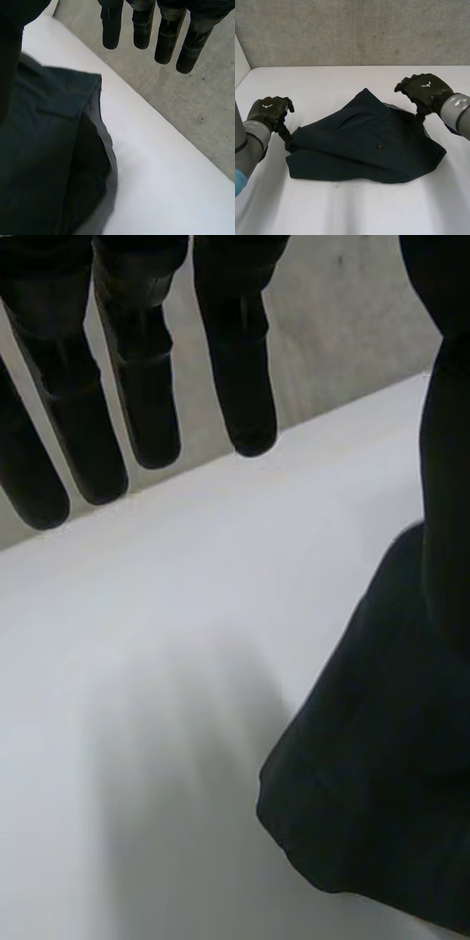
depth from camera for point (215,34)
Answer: About 0.548 m
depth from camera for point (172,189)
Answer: About 0.395 m
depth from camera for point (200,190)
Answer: About 0.448 m
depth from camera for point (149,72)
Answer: About 0.669 m
